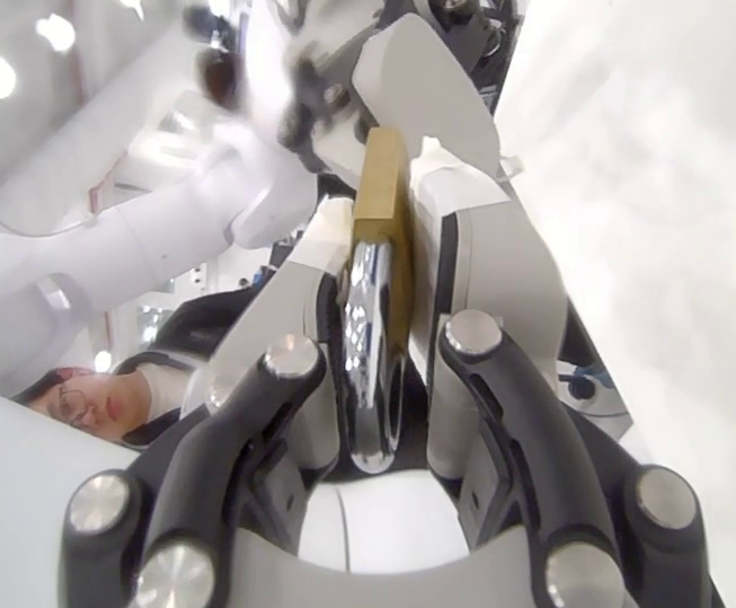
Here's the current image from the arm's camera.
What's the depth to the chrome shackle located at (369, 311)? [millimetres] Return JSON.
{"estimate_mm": 92}
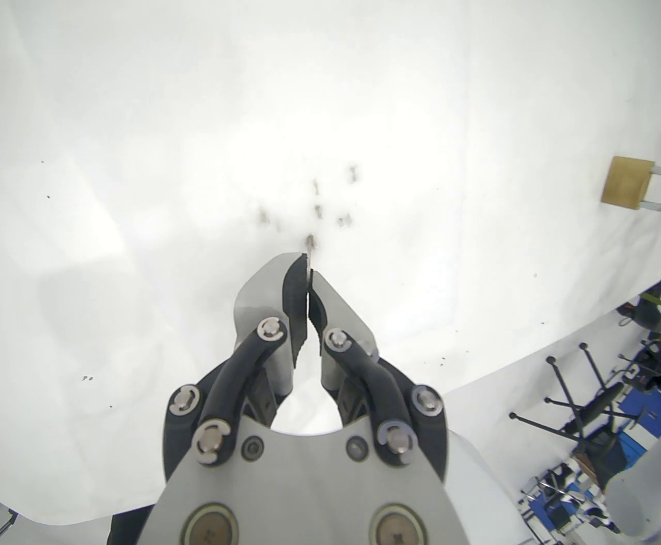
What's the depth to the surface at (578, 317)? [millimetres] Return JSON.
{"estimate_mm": 314}
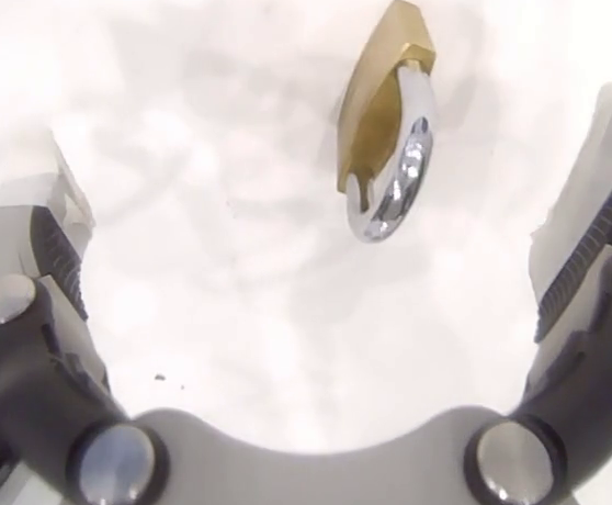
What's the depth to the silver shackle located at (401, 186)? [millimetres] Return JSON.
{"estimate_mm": 102}
